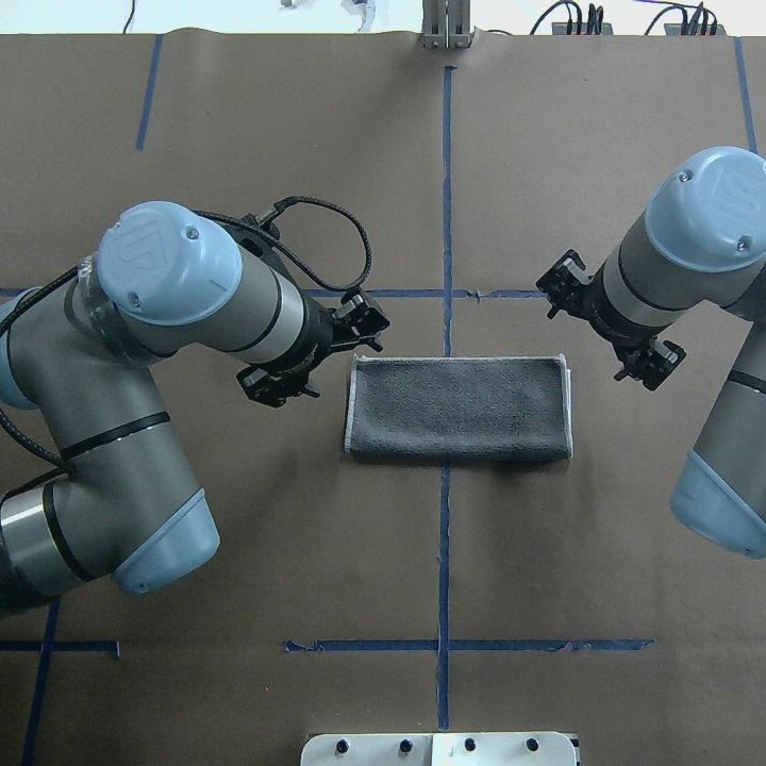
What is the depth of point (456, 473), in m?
0.82
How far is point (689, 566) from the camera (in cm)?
78.8
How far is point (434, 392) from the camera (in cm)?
84.5
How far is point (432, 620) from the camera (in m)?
0.76
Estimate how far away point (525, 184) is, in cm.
95.1
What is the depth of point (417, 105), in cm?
99.5
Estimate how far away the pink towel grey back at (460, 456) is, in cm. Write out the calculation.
Actual size ≈ 24.8 cm
Opposite edges: (348, 452), (572, 459)
Size in the image = √((572 - 348)² + (459 - 452)²) = 224 px
Focal length ≈ 740 px
Depth = focal length × actual size / size in the image = 740 × 24.8 / 224 = 81.9 cm
